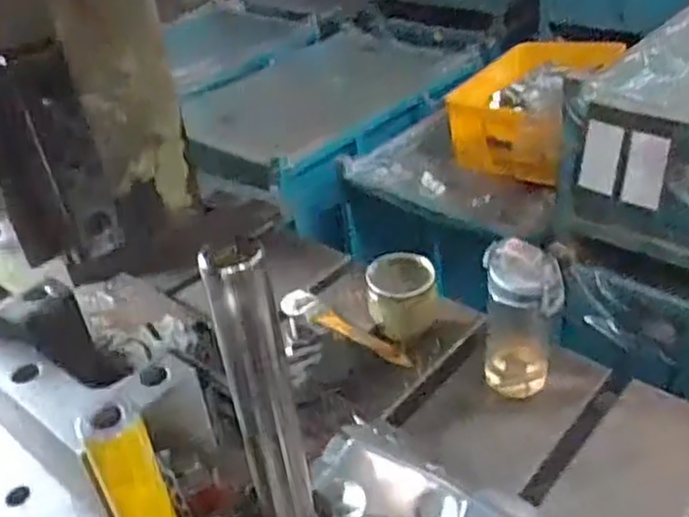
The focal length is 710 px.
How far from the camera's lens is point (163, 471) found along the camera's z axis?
1.645 ft

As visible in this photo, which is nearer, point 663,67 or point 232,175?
point 663,67

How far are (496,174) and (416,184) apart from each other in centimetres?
30.4

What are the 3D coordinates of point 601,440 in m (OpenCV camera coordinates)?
(0.289, 0.204, 0.798)

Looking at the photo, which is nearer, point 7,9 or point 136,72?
point 7,9

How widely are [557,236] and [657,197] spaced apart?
317 millimetres

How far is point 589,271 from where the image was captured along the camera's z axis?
173.6 cm

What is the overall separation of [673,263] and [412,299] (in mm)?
1021

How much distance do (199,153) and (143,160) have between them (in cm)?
118.9

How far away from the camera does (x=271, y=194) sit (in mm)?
2323

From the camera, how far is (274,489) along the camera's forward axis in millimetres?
411

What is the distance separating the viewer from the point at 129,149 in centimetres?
106.5

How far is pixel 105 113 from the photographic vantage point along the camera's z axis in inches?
38.97

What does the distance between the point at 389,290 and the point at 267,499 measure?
1.410 feet

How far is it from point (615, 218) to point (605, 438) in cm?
94.0

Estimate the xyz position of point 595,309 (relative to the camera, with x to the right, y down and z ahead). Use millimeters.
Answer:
(622, 127, 1757)

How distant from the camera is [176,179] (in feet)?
3.73

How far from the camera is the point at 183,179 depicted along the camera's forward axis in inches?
45.18

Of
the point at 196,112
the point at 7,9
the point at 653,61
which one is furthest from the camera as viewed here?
the point at 196,112

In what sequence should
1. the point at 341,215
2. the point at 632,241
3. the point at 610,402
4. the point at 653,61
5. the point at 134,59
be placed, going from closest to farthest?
the point at 610,402 → the point at 134,59 → the point at 632,241 → the point at 653,61 → the point at 341,215

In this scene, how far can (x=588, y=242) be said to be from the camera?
5.816 feet

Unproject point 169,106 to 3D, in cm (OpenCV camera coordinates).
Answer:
(-26.7, -23.3, 108.5)

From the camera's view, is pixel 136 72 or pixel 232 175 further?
pixel 232 175
